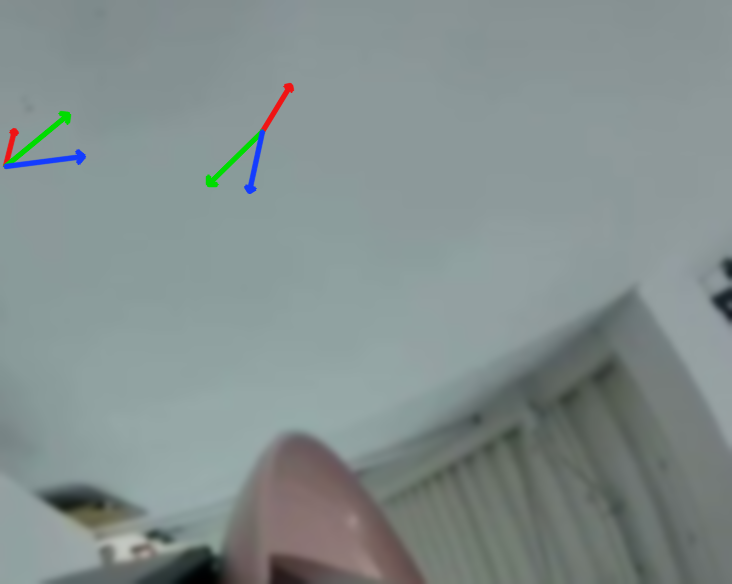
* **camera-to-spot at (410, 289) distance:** 64.7 centimetres.
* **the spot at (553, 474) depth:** 193.1 centimetres.
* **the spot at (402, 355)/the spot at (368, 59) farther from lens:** The spot at (402, 355).
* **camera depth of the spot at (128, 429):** 59.5 centimetres.
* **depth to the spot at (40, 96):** 19.2 centimetres.
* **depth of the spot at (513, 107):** 43.5 centimetres.
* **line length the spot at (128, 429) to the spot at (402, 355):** 57.4 centimetres.
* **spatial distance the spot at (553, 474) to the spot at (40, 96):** 232.6 centimetres.
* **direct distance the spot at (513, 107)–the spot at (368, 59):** 19.5 centimetres.
